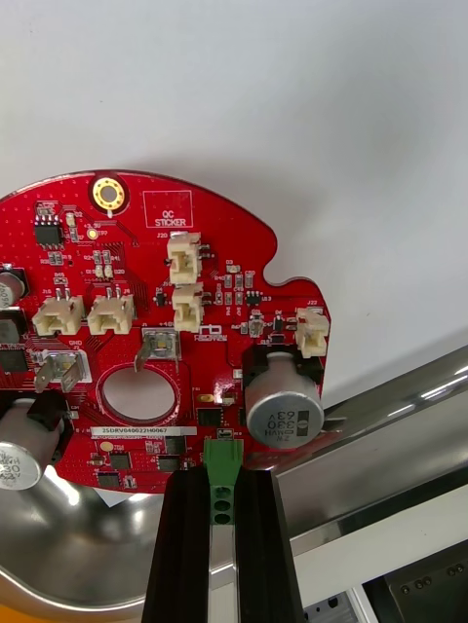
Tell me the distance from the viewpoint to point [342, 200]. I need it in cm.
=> 10.8
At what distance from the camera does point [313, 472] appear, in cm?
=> 13.6
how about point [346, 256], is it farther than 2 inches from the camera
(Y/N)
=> Y.
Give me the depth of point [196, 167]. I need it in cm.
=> 9.9
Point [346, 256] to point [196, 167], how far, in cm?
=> 5.2
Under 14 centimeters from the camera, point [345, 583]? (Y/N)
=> N.
